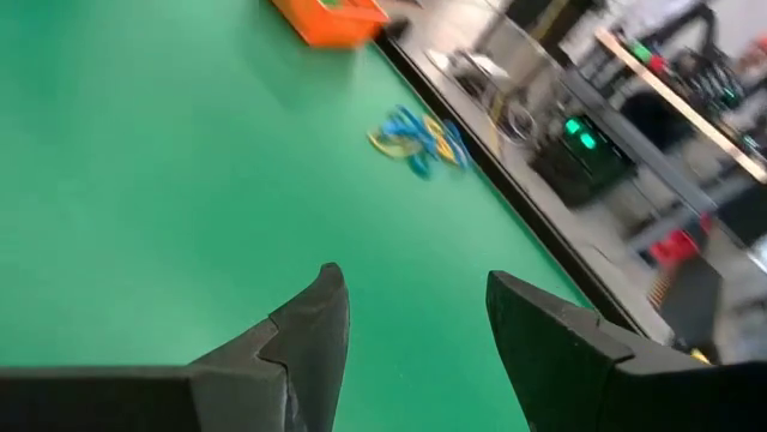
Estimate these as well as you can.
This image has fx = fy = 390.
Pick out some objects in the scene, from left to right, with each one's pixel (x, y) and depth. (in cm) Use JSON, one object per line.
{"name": "red object", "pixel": [657, 64], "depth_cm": 242.9}
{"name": "red object", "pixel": [678, 246], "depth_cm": 252.8}

